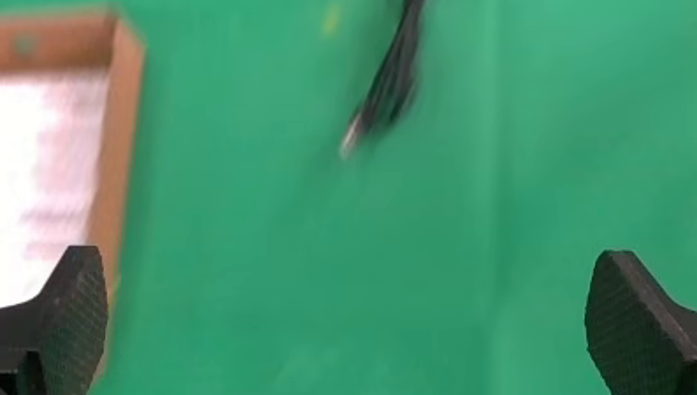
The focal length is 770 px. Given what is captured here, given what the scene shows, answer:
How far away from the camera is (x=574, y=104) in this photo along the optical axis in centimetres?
47.8

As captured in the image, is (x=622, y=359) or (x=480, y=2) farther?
(x=480, y=2)

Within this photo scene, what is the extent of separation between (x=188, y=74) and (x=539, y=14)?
23.7 cm

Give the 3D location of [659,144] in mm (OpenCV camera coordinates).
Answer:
(182, -31, 460)

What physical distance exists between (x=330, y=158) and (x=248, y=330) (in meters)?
0.12

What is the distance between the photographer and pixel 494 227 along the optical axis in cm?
45.4

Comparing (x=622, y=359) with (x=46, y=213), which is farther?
(x=46, y=213)

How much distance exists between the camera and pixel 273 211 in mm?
478

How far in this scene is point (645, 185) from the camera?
45.2 cm

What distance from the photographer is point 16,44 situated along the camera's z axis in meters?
0.50

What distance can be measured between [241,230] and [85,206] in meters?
0.10

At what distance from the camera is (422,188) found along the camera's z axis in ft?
1.54

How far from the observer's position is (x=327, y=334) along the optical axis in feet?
1.45

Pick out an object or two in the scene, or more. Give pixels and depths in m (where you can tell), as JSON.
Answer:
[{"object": "cord", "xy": [404, 58]}, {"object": "box", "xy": [127, 146], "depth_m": 0.497}]

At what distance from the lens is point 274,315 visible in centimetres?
45.1

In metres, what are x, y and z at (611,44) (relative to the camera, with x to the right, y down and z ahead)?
(0.164, -0.095, 0.490)

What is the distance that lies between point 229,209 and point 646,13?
29.1 cm
